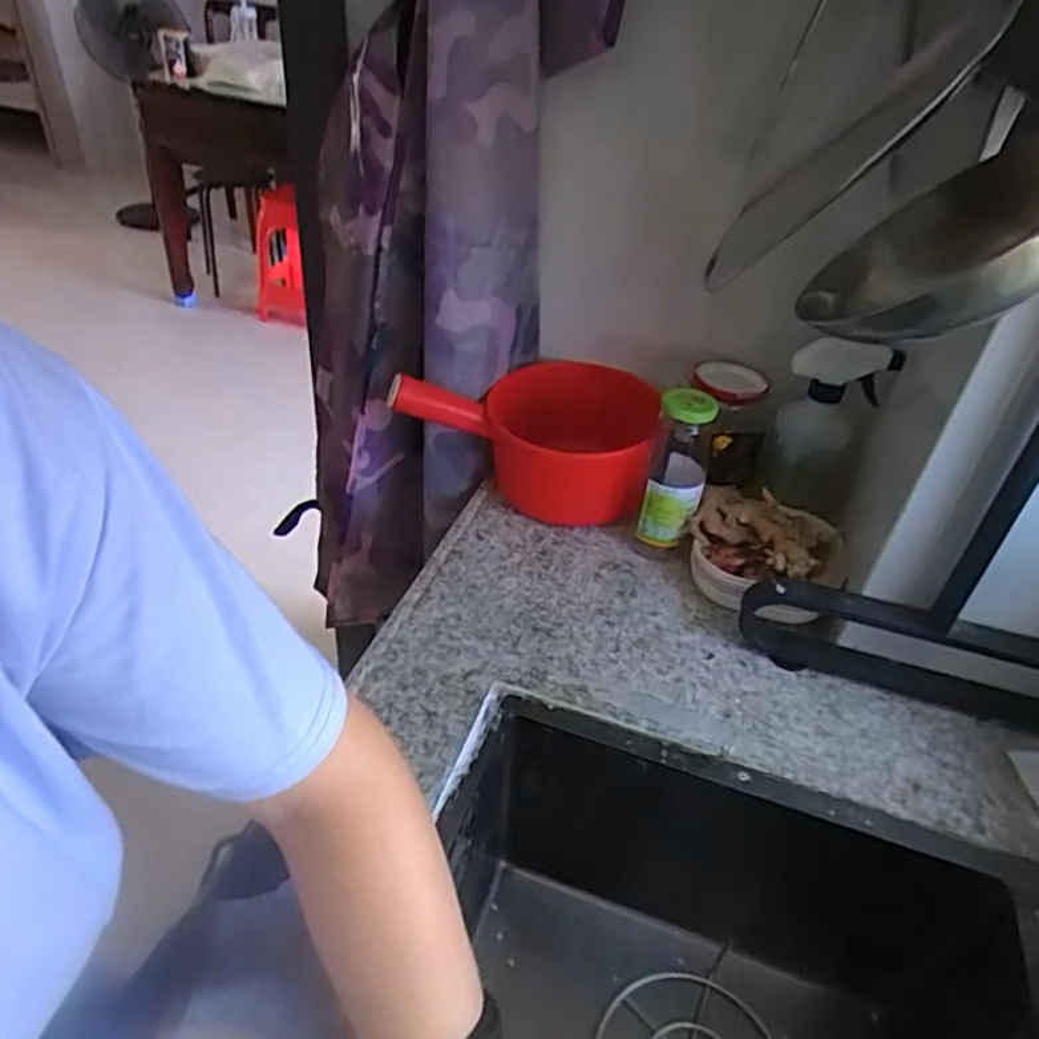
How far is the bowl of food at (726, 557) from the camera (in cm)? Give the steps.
Endpoints: (689, 555), (844, 555)
Actual span ≈ 14.6 cm
Span in the image = 844 − 689 = 155 px
Focal length ≈ 750 px
Distance = focal length × actual span ÷ span in the image = 750 × 14.6 ÷ 155 = 70.6 cm
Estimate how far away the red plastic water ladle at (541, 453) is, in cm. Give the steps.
Endpoints: (386, 404), (655, 437)
Actual span ≈ 28.8 cm
Span in the image = √((655 − 386)² + (437 − 404)²) = 271 px
Distance = focal length × actual span ÷ span in the image = 750 × 28.8 ÷ 271 = 79.7 cm
